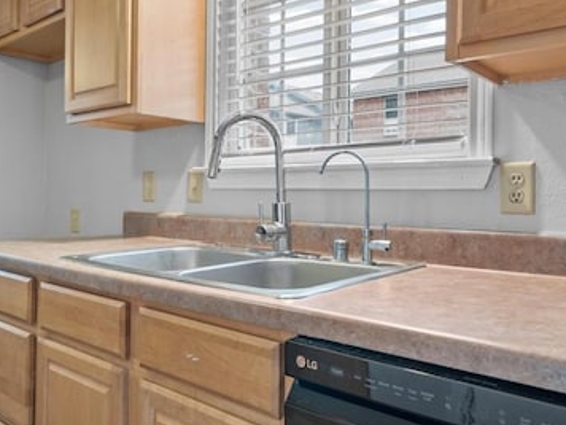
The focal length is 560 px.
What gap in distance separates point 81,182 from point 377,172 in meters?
1.68

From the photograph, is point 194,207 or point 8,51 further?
point 8,51

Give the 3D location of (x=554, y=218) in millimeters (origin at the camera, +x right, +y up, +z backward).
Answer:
(650, -14, -1338)

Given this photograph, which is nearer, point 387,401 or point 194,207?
point 387,401

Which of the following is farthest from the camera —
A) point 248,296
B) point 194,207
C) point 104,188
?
point 104,188

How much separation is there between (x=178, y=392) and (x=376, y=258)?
670mm

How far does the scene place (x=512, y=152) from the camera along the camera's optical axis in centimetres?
141

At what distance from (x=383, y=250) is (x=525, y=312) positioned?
0.61 meters

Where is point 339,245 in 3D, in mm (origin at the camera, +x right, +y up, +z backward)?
(158, -92, -1567)

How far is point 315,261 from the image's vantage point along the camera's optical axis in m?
1.60

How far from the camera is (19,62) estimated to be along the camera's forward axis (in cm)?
282

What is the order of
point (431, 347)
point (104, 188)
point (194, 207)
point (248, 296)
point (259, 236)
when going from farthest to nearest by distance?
point (104, 188) → point (194, 207) → point (259, 236) → point (248, 296) → point (431, 347)

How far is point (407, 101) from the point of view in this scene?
163 cm

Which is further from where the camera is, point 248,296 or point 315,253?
point 315,253

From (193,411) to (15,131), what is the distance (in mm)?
2202

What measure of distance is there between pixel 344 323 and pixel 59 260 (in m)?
1.00

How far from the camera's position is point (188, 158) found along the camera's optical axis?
7.24 feet

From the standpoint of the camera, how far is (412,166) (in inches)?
61.0

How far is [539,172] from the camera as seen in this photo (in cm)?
136

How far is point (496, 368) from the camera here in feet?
2.45

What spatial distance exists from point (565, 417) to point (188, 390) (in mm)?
737

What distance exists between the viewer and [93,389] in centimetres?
141

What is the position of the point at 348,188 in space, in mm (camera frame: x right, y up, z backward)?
(202, 74, -1701)
